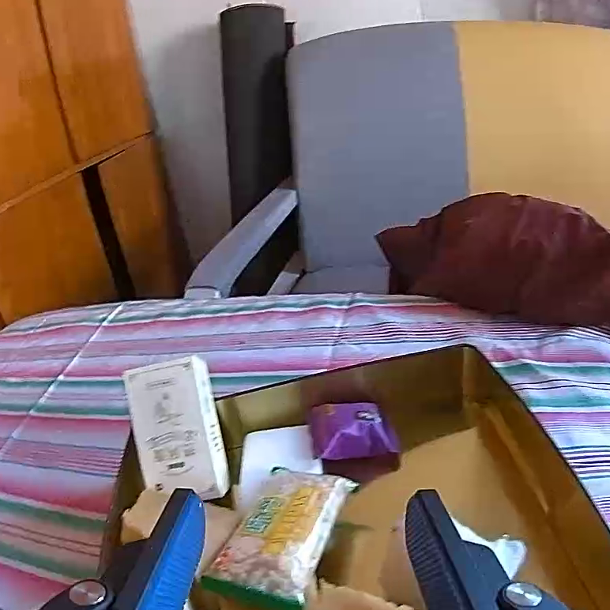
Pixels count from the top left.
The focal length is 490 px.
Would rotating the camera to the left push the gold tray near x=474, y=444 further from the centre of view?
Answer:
Yes
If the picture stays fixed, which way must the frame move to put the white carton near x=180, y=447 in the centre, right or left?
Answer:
Left
